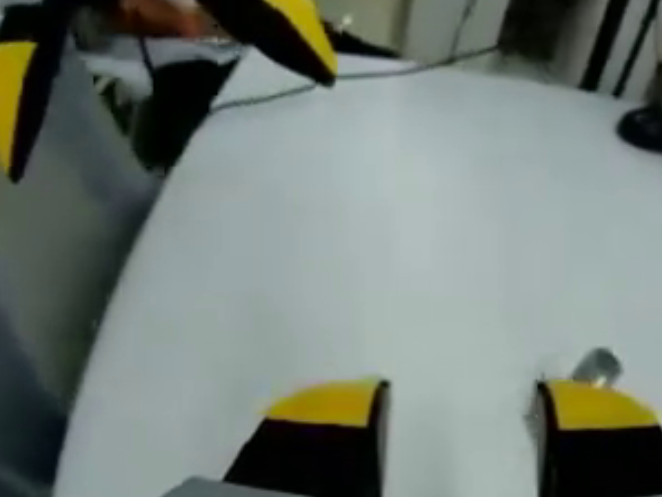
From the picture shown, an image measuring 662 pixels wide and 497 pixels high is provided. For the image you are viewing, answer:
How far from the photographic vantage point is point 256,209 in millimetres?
330

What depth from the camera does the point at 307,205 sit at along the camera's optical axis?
1.098 feet

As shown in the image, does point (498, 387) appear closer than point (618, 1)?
Yes

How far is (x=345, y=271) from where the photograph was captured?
0.969 ft

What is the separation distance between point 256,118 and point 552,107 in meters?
0.304

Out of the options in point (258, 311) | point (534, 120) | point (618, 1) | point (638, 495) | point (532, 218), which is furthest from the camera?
point (618, 1)

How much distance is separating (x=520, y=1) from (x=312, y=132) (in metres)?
2.062

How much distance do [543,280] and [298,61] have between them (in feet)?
0.706

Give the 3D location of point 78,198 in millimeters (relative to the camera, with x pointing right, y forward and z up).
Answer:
(-175, 289, 26)

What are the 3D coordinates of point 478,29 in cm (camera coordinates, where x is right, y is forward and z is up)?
(63.1, 185.6, 97.1)

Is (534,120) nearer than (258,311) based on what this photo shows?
No

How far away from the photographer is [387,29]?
2368mm

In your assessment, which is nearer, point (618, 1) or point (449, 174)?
point (449, 174)

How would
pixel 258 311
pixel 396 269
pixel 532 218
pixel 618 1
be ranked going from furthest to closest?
1. pixel 618 1
2. pixel 532 218
3. pixel 396 269
4. pixel 258 311

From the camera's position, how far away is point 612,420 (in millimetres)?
76

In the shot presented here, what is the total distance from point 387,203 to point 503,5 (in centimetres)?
183.5

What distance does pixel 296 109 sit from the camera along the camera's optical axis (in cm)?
41.5

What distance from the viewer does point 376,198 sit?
0.340 metres

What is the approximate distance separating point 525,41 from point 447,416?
230.3cm

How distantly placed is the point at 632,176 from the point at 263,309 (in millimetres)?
344

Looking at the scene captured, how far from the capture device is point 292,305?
278 millimetres

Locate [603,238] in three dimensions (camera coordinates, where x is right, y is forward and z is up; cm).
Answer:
(20.5, 31.6, 0.3)

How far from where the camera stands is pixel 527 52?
2.052 metres
